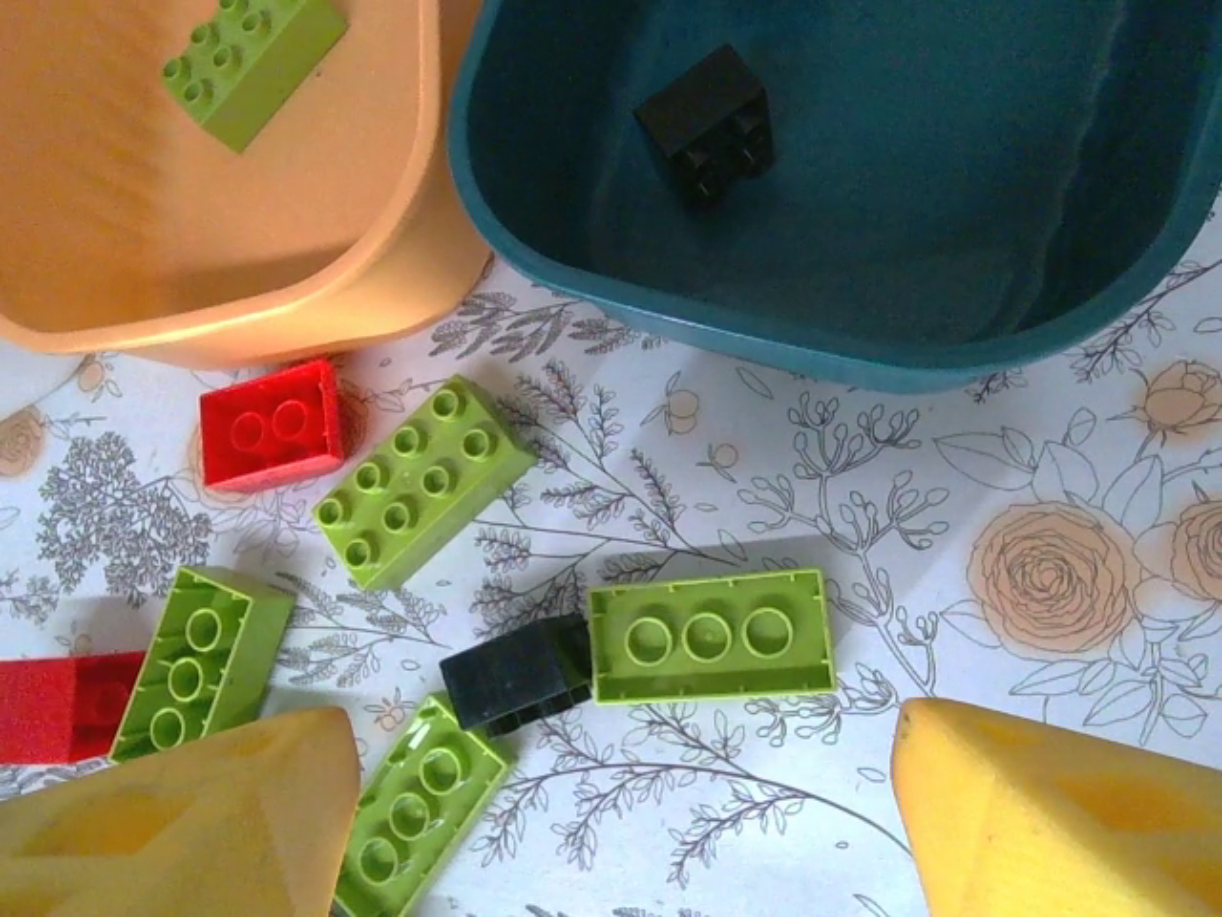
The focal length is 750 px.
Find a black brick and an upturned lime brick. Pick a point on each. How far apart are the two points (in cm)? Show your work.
Black brick: at (518, 673), depth ~ 19.0 cm
Upturned lime brick: at (711, 637), depth ~ 20.0 cm
Gap in the image plane ~ 5.1 cm
Depth gap = 20.0 - 19.0 = 1.0 cm
Distance = sqrt(gap in the image plane**2 + depth gap**2) = sqrt(5.1**2 + 1.0**2) = 5.2 cm
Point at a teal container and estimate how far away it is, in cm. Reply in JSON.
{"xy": [957, 211], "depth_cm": 20.8}
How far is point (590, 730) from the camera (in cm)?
21.4
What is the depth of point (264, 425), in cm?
23.6
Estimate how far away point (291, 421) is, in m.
0.24
